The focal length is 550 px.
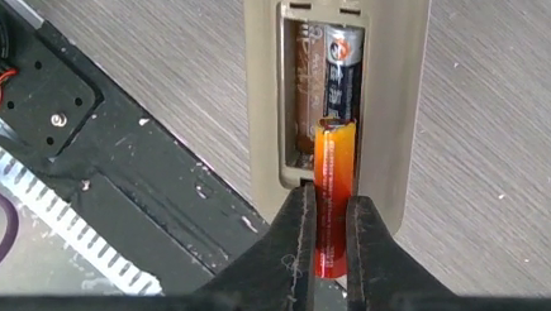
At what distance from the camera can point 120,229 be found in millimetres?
440

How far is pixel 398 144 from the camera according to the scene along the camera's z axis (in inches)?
5.95

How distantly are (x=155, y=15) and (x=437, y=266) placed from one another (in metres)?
0.268

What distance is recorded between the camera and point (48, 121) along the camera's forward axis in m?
0.430

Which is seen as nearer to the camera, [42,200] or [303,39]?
[303,39]

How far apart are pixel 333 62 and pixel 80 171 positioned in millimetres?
342

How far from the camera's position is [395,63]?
13.7cm

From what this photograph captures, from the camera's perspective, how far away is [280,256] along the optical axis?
0.315 ft

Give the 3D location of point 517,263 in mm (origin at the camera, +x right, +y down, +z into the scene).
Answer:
(169, 76, 365)

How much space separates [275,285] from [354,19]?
0.244ft

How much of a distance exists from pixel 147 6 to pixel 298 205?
12.22 inches

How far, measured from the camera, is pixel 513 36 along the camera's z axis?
0.334 meters

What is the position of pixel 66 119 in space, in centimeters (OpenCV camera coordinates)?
(-15.2, -2.7, 42.5)

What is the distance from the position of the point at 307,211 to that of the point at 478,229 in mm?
281

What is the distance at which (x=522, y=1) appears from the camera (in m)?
0.329

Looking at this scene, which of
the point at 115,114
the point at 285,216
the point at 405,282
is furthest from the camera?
the point at 115,114

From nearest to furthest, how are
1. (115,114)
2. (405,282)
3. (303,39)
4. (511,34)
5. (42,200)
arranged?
(405,282) < (303,39) < (511,34) < (115,114) < (42,200)

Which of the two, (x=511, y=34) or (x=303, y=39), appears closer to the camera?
(x=303, y=39)

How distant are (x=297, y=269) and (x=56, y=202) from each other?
1.315 ft

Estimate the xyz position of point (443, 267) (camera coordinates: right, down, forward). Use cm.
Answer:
(12.0, 8.0, 38.0)

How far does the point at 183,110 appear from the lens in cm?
40.8

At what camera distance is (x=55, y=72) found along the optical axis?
1.378 ft
